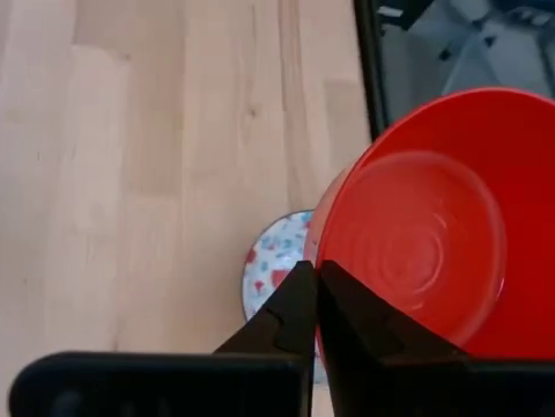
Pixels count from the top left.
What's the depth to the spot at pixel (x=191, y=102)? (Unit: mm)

336 mm

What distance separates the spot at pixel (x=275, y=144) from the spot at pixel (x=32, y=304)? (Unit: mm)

232 mm

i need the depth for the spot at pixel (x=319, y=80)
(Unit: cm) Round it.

40 cm

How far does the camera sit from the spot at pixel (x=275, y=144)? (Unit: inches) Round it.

14 in

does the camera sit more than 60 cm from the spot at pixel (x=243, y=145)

no

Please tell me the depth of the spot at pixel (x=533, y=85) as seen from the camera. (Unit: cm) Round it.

187 cm

